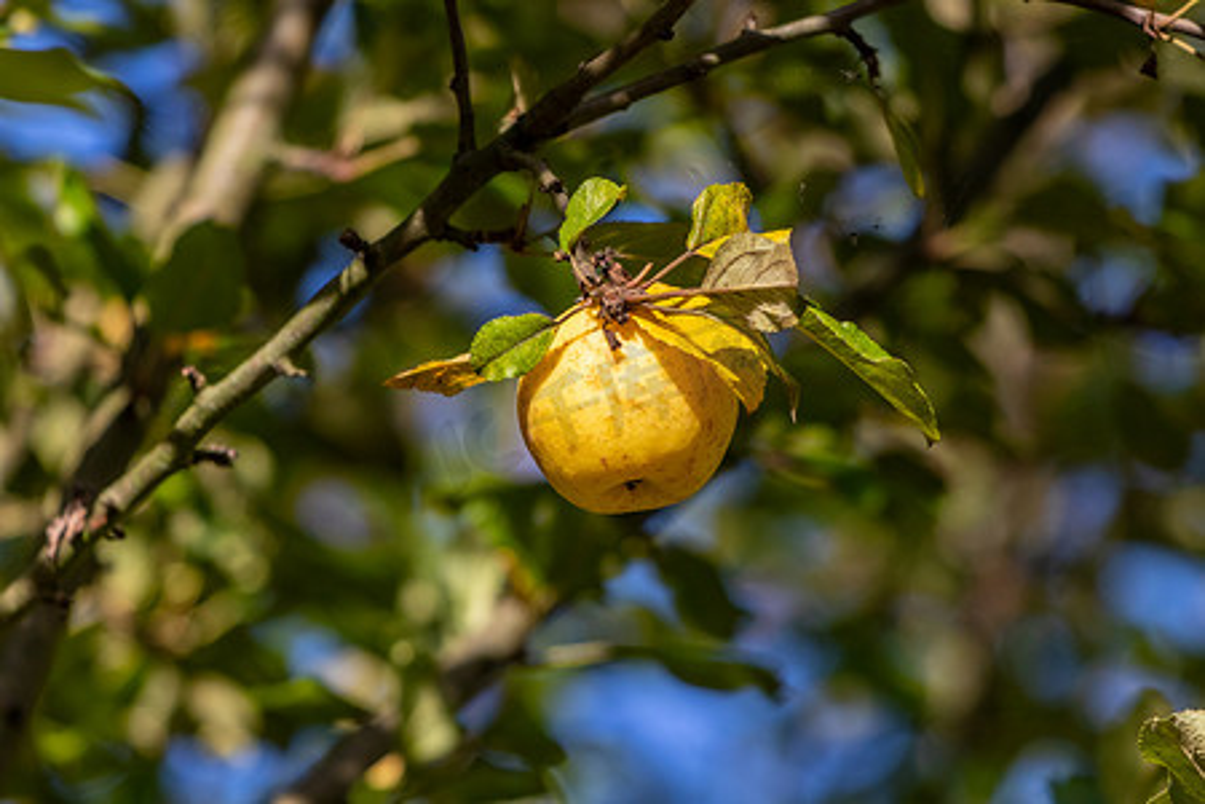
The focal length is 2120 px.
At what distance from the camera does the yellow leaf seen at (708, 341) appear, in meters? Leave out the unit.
0.634
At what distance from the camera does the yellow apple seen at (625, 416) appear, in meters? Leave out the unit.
0.642
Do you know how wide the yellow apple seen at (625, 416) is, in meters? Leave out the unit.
0.065
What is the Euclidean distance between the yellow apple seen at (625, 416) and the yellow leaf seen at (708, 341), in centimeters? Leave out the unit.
3.4
